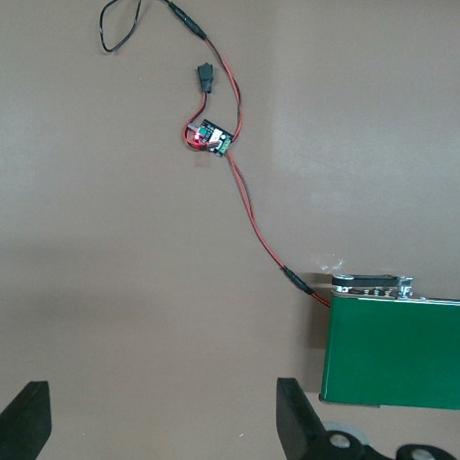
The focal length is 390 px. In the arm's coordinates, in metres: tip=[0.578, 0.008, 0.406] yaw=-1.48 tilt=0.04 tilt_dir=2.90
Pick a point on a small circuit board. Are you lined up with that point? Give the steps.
Small circuit board: pixel (212, 134)
Going straight down, the gripper lands at: (187, 249)
Gap right in the picture ≈ 0.038 m
Gap up in the picture ≈ 0.165 m
Picture right, in the arm's axes = (cos(yaw), sin(yaw)) = (cos(-1.48), sin(-1.48)) = (0.091, -0.996)
Picture up, in the arm's axes = (-sin(yaw), cos(yaw)) = (0.996, 0.091)
Move = gap right × picture right + gap up × picture up = 0.038 × (0.091, -0.996) + 0.165 × (0.996, 0.091) = (0.168, -0.023) m
New position = tip + move = (0.578, 0.008) + (0.168, -0.023) = (0.746, -0.015) m
Length of the move = √(0.168² + (-0.023)²) = 0.170 m
Lined up (within 0.02 m)? 0.170 ≥ 0.02, so no
